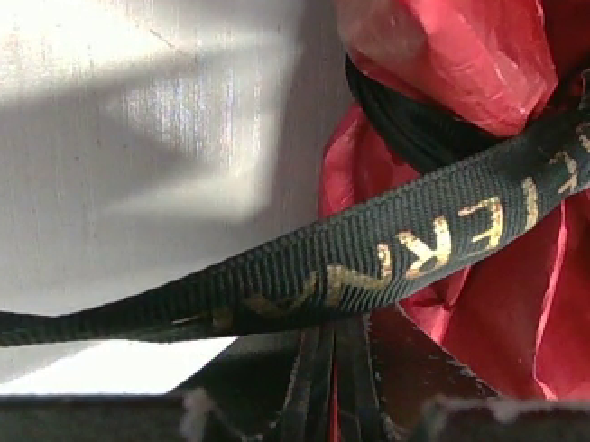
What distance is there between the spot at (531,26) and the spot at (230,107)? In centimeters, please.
Just about 5.4 cm.

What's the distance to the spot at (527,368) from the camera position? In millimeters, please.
It's roughly 145 mm from the lens.

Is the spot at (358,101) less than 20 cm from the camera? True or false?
true

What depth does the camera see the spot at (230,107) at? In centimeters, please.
Its depth is about 13.1 cm.

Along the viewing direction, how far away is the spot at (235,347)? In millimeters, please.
Approximately 100 mm.

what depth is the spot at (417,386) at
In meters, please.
Approximately 0.082 m.

